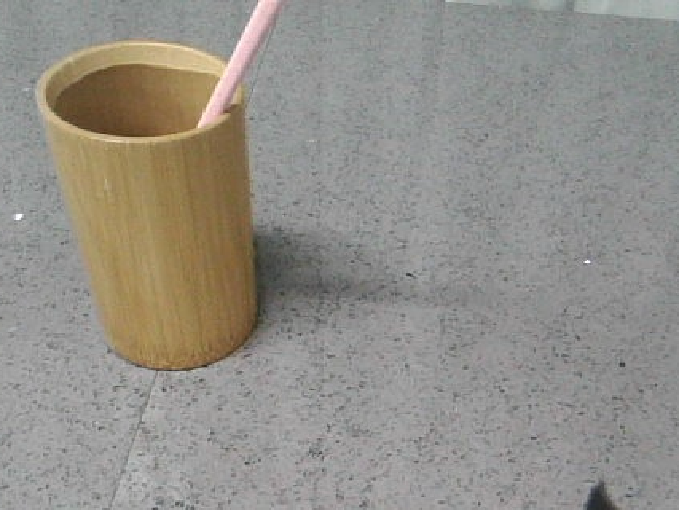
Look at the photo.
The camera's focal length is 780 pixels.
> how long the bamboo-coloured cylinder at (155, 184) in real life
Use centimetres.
Approx. 14.9cm
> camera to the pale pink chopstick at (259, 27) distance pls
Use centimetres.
Approx. 28.4cm
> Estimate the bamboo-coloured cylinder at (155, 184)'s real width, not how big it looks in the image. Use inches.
Approx. 3.0in
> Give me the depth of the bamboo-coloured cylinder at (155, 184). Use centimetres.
Approx. 31.0cm
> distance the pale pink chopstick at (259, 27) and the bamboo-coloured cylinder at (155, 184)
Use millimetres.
Approx. 72mm
